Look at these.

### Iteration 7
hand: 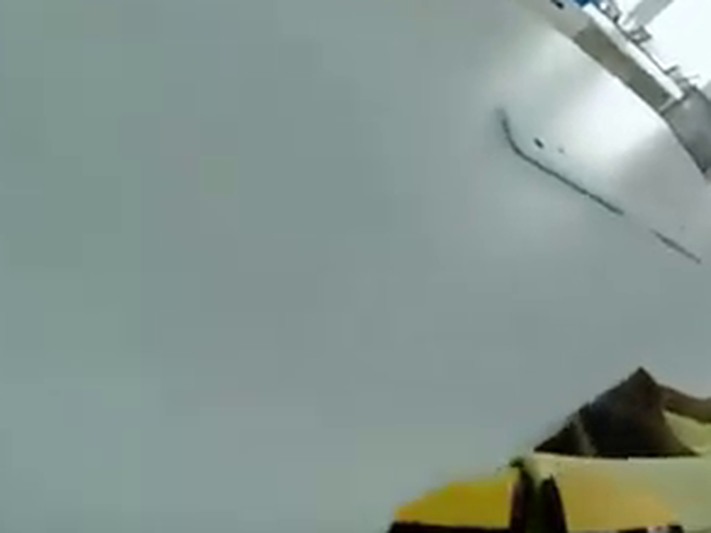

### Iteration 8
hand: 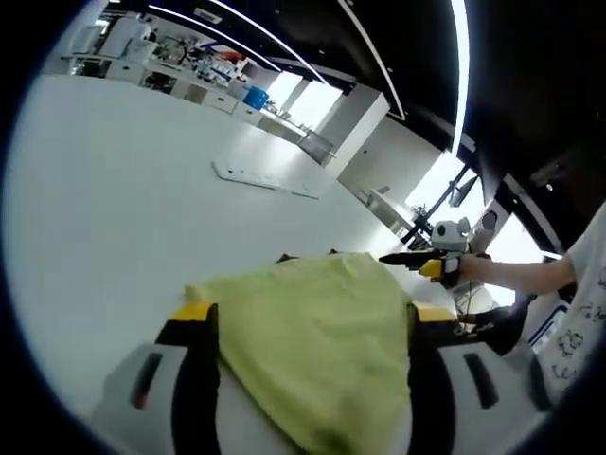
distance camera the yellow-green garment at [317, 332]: 6.8 in
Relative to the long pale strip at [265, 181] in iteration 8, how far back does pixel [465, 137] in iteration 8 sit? 99.8 in
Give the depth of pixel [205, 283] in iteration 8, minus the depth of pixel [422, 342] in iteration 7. -1.4 in
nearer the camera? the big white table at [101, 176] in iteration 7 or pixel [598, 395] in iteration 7 the big white table at [101, 176] in iteration 7
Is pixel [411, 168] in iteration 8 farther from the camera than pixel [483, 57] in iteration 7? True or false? true
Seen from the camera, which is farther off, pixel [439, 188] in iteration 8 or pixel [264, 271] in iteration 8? pixel [439, 188] in iteration 8
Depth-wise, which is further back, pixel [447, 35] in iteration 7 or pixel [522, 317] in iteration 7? pixel [447, 35] in iteration 7
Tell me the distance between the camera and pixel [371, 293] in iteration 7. 7.0 in
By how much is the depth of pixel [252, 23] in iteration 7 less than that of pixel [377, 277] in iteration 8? 4.0 in
